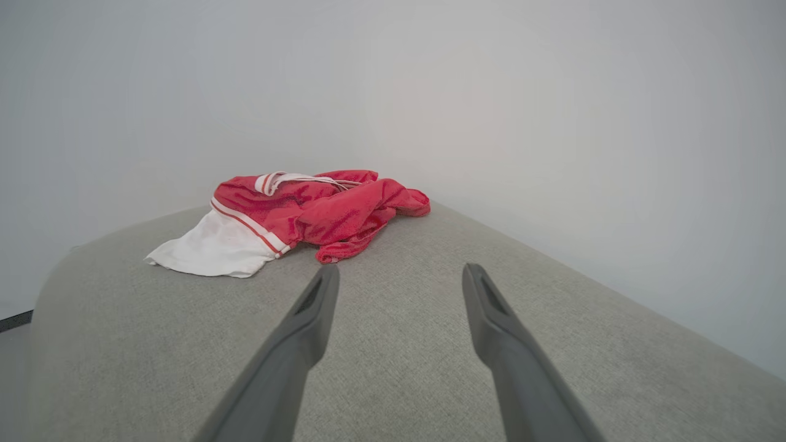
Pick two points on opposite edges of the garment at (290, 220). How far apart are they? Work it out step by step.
True span ≈ 31.6 cm
Opposite edges: (186, 233), (429, 204)
Span in the image = √((429 - 186)² + (233 - 204)²) = 245 px
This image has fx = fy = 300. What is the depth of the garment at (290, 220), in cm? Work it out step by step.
Distance = focal length × true span / span in the image = 300 × 31.6 / 245 = 38.7 cm
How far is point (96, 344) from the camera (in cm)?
24.7
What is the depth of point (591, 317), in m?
0.29
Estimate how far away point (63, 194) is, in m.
0.73
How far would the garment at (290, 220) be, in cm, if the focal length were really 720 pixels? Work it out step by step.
Distance = focal length × true span / span in the image = 720 × 31.6 / 245 = 92.9 cm
